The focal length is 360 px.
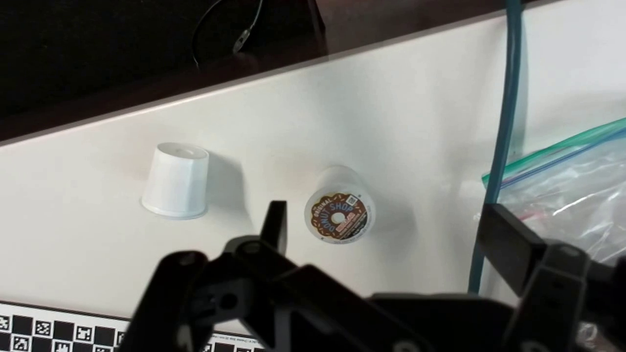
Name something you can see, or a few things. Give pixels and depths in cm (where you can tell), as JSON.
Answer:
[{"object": "white coffee pod", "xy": [338, 217], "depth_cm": 23.9}, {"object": "teal cable", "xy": [505, 107]}, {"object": "clear zip bag", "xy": [572, 181]}]

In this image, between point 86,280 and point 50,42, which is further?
point 50,42

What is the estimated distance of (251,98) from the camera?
258 millimetres

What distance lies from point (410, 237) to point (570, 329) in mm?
233

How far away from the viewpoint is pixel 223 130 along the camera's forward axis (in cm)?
27.0

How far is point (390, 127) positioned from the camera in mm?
264

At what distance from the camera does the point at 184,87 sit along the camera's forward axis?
1.110m

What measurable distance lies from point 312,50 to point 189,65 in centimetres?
37.3

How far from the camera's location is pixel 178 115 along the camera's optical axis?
0.266 meters

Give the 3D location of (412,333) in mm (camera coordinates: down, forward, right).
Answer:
(32, 73, 20)

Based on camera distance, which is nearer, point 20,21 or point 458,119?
point 458,119

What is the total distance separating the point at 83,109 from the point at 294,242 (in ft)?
3.765

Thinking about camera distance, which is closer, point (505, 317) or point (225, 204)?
point (505, 317)

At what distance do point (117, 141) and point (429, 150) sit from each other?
0.239 m

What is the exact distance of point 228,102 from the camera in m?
0.260

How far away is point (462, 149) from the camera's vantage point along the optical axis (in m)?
0.270

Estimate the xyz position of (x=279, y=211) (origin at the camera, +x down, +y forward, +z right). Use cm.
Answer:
(1.4, 14.2, -1.5)

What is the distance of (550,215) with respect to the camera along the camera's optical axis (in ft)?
0.912
